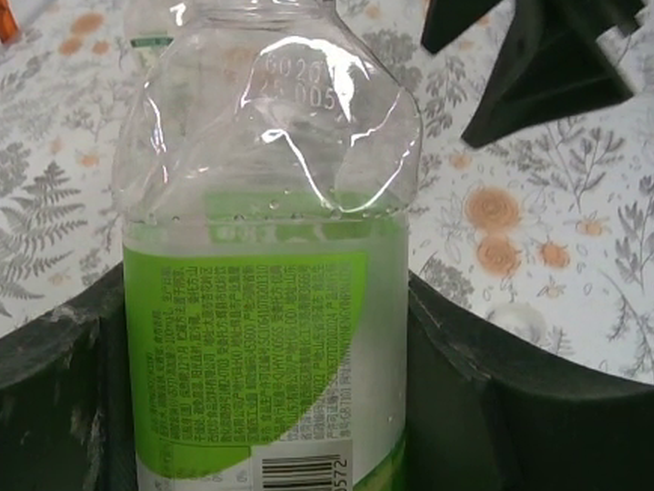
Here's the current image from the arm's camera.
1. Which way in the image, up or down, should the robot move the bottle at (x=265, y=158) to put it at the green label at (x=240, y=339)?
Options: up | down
down
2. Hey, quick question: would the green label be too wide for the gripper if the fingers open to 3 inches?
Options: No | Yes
No
